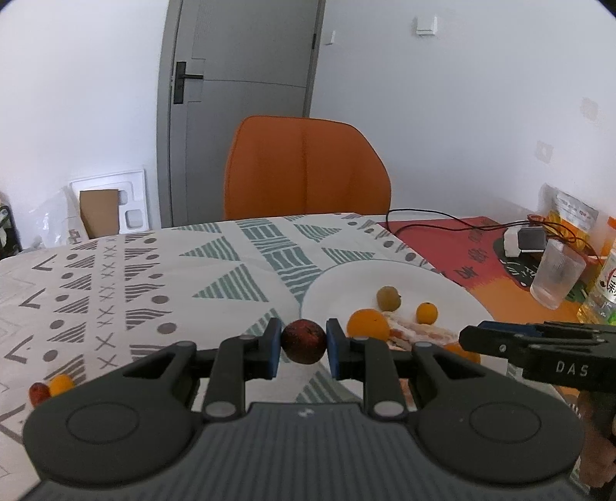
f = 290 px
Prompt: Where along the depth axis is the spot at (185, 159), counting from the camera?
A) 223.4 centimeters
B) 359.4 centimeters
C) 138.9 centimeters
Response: C

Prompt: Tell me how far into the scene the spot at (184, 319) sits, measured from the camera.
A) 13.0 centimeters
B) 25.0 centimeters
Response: B

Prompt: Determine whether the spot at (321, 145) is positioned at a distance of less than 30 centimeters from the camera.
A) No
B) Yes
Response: A

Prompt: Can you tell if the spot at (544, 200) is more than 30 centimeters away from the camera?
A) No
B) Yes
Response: B

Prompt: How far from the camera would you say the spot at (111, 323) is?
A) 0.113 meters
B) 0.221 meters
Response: B

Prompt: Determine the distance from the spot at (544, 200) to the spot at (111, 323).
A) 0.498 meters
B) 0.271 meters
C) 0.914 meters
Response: C

